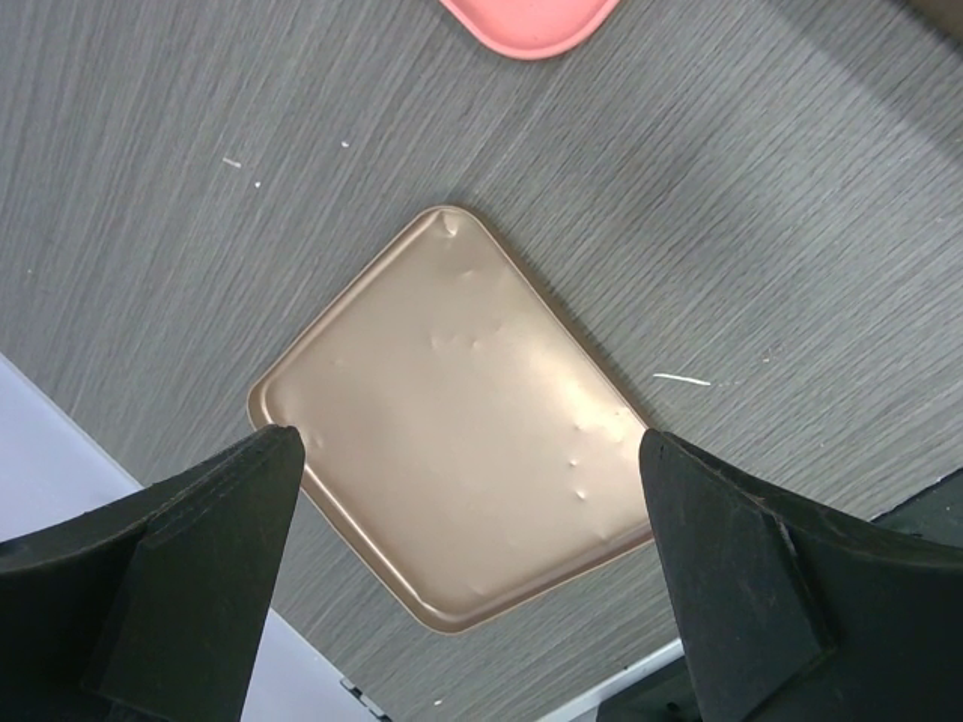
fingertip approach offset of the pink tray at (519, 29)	16.5 cm
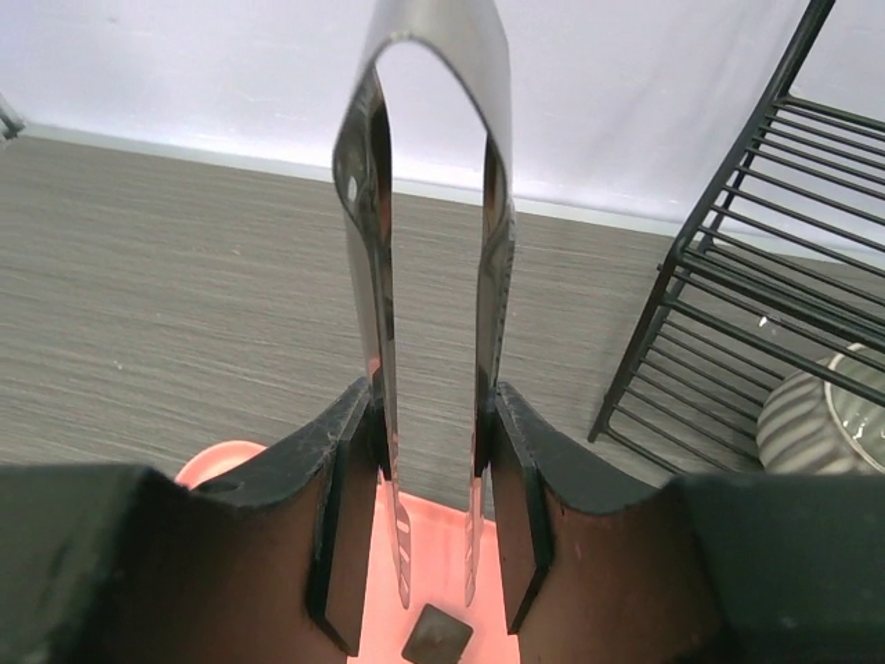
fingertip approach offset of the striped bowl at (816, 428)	4.7 cm
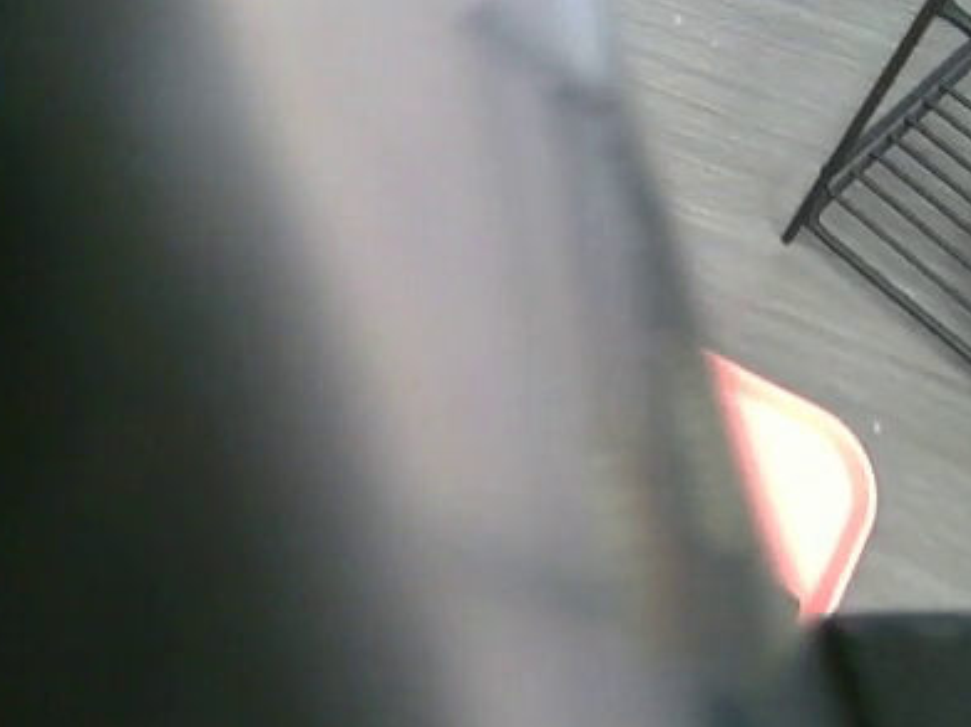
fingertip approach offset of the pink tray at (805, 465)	12.8 cm
